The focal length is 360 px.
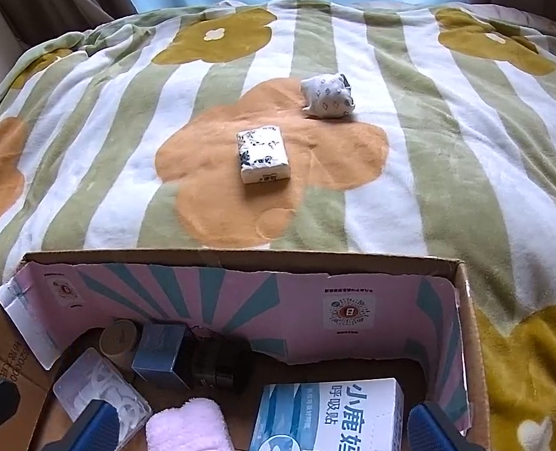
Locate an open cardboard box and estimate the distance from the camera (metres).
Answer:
(471, 351), 0.128 metres

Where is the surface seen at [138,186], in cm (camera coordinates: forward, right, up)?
(38.8, -15.5, 4.8)

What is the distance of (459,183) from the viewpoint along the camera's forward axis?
289mm

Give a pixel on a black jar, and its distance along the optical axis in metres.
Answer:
(221, 361), 0.220 metres

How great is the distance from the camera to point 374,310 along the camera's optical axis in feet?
0.622

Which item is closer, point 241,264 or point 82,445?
point 82,445

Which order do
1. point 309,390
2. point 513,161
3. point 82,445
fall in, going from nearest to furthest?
point 82,445, point 309,390, point 513,161

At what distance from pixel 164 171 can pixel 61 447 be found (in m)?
0.361

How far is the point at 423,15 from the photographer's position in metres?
0.608

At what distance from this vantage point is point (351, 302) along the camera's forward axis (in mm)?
189

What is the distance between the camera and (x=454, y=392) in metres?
0.135

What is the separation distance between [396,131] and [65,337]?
37.6 cm

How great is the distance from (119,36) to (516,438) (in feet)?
3.158

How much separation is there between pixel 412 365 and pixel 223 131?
0.337m

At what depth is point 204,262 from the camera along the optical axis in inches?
7.73

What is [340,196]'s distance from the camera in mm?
324

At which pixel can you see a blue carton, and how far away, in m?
(159, 352), 0.221 m

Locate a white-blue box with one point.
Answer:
(331,438)

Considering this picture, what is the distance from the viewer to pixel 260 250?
0.185 m

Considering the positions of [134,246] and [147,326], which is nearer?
[147,326]

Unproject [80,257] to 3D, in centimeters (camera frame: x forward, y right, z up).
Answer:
(22.0, -13.4, -1.7)

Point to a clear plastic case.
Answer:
(101, 391)

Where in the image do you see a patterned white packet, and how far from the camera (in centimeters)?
(262, 155), 35.0 centimeters
